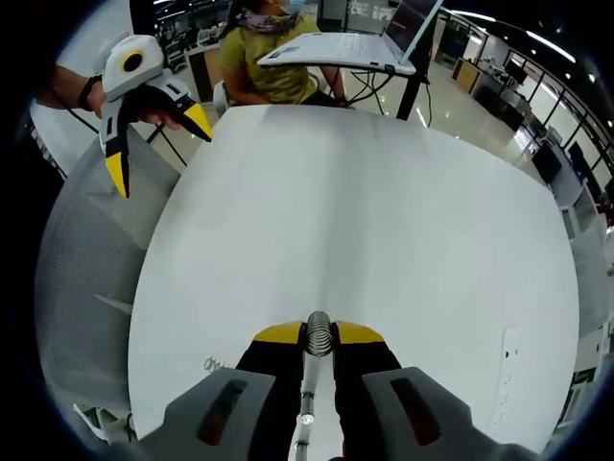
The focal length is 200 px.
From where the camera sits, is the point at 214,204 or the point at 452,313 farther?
the point at 214,204

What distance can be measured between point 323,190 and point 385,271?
13.8 centimetres

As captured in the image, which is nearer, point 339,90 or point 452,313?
point 452,313

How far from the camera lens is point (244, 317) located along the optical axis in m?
0.20

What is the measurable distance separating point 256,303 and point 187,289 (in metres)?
0.10

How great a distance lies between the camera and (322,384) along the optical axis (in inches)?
6.91

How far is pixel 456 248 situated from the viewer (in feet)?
0.82

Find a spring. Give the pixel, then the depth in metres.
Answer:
(318, 332), 0.107 metres

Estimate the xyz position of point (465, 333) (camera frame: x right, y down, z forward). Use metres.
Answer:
(0.204, 0.134, 0.196)

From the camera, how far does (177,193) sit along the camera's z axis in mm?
278

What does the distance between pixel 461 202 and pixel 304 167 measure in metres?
0.28

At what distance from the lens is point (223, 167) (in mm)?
301

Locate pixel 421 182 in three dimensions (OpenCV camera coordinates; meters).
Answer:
(0.178, -0.087, 0.301)

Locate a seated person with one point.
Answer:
[271, 46]

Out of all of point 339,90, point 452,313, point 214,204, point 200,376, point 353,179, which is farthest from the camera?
point 339,90

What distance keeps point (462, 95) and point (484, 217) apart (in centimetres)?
431.1

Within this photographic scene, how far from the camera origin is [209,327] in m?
0.20

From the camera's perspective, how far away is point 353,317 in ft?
0.69

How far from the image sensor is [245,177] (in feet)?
0.95
